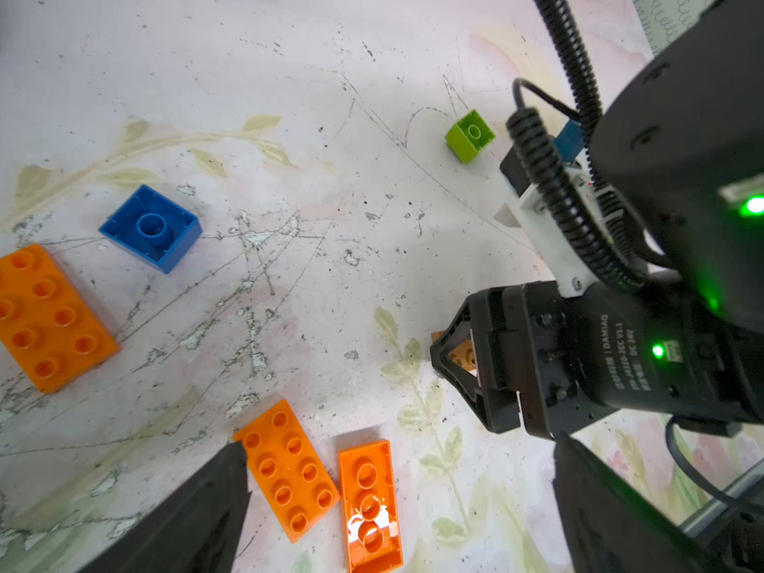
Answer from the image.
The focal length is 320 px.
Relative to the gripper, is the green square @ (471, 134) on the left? No.
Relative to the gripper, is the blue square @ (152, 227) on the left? Yes.
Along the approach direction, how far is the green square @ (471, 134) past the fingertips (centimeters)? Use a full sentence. The along-axis distance from the fingertips to the green square @ (471, 134) works out to 25.8 centimeters.
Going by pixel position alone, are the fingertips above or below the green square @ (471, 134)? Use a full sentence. In the picture, the fingertips are below the green square @ (471, 134).
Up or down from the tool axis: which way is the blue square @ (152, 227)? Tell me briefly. It's up in the gripper's frame.
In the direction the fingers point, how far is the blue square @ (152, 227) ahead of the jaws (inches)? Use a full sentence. Projected onto the approach axis, the distance from the fingertips to the blue square @ (152, 227) comes to 4.3 inches.
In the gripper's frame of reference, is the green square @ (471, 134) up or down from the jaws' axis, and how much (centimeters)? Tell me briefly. Shift 6.5 centimeters up.
